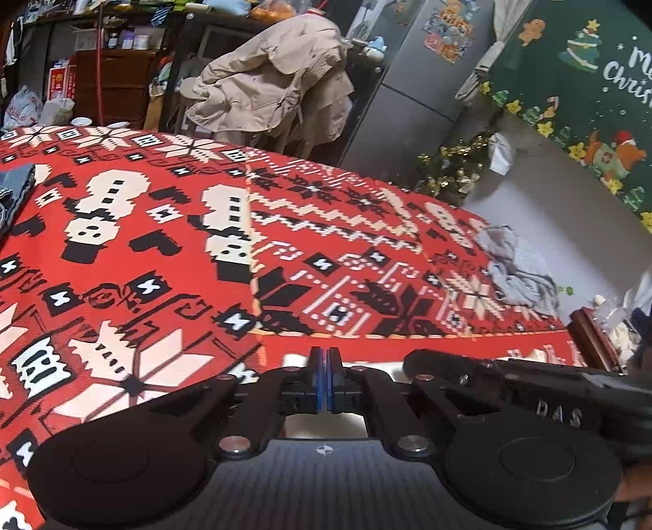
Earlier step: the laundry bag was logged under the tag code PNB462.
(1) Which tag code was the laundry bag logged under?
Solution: The laundry bag was logged under PNB462.
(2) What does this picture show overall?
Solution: A black gripper is in front of a bed with a red patterned cover, in a cluttered room with a beige coat draped over a chair and a green Christmas banner on the wall.
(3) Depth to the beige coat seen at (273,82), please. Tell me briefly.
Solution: Around 760 mm.
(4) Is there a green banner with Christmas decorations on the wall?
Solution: Yes, there is.
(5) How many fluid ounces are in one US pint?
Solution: 16 US fluid ounces
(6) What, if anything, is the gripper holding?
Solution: Nothing that can be seen.
